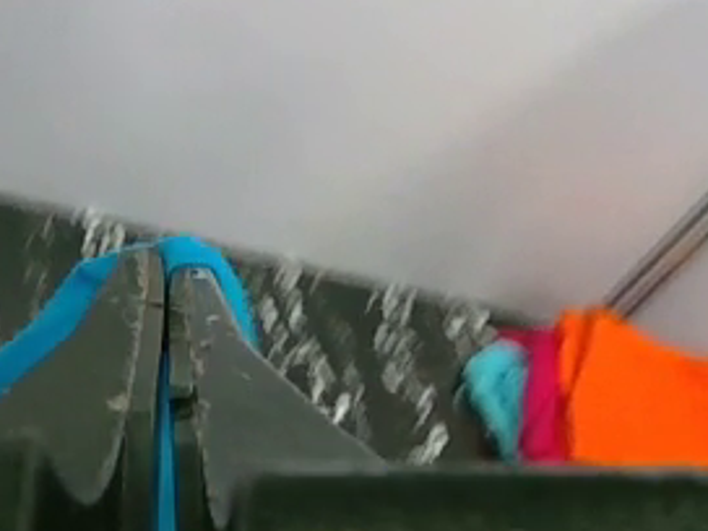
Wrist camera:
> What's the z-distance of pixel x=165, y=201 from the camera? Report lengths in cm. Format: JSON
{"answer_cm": 101.1}
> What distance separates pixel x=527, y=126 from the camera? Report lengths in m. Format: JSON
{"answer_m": 1.056}
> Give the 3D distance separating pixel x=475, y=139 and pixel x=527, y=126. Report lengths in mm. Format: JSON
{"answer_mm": 54}
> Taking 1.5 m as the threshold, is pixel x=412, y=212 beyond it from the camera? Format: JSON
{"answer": false}
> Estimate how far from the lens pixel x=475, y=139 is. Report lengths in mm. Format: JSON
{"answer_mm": 1051}
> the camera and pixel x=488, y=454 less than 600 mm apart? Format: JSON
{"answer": false}
